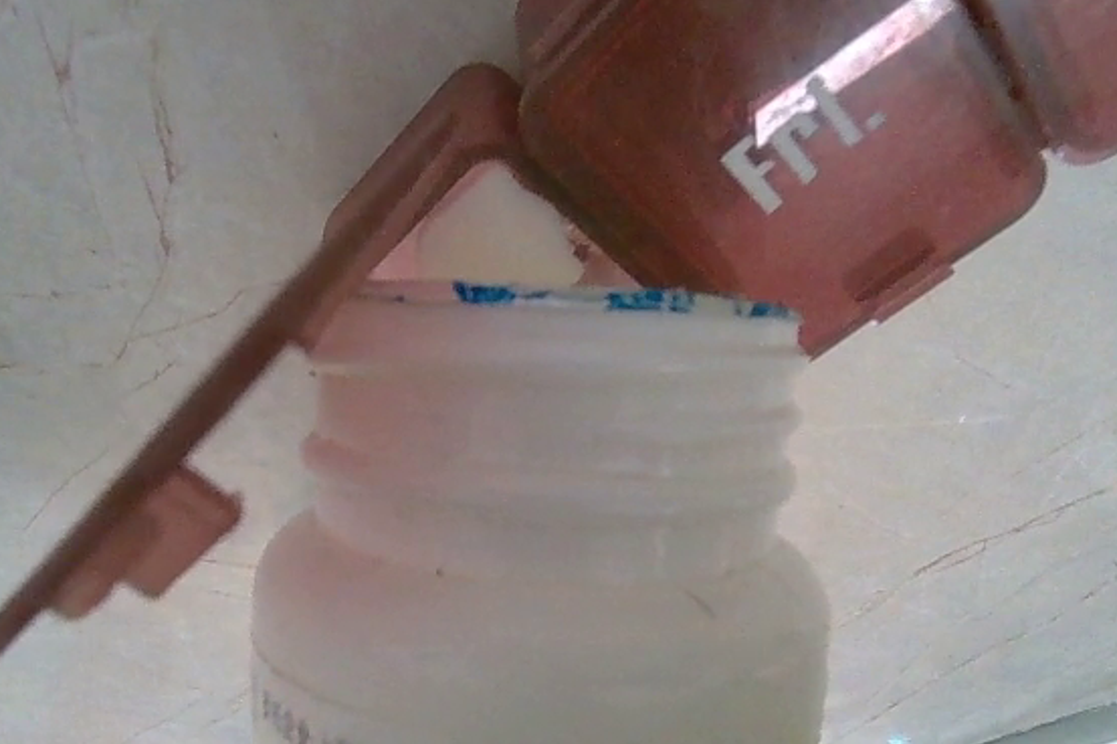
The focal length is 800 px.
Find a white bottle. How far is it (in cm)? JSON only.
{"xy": [536, 652], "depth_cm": 4.9}
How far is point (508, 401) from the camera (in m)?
0.05
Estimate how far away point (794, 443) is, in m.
0.12
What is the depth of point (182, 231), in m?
0.09
